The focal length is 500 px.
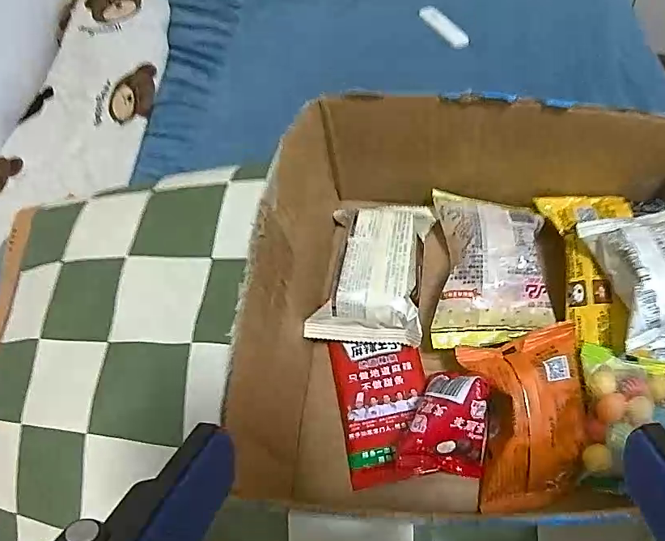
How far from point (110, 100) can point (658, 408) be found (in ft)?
3.65

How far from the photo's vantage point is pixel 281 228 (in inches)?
11.29

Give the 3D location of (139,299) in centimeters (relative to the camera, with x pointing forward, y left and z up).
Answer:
(37.0, 15.3, -2.2)

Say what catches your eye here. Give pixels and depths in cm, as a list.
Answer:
- green-and-white checkered table [99, 301]: 37.6 cm
- open cardboard box [277, 301]: 27.8 cm
- white remote [443, 27]: 101.9 cm
- orange bag [532, 415]: 24.9 cm
- bear-print pillow [99, 58]: 99.3 cm

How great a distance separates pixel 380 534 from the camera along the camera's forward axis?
271 mm

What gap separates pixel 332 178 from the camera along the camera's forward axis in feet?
1.19

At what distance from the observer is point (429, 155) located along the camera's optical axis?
1.094 ft

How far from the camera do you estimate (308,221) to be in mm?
327

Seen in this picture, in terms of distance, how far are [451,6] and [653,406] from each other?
108.9 centimetres

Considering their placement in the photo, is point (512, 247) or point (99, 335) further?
point (99, 335)

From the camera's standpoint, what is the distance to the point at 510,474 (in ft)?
0.83

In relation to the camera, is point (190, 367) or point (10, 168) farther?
point (10, 168)

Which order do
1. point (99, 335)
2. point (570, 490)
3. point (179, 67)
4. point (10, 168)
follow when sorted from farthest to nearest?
point (179, 67)
point (10, 168)
point (99, 335)
point (570, 490)

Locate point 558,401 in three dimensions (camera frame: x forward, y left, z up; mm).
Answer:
(255, -127, -75)

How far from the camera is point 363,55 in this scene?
1007 mm

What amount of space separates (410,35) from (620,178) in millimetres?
843

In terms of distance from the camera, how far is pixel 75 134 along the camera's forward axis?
93.8 centimetres

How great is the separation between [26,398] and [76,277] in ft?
0.37
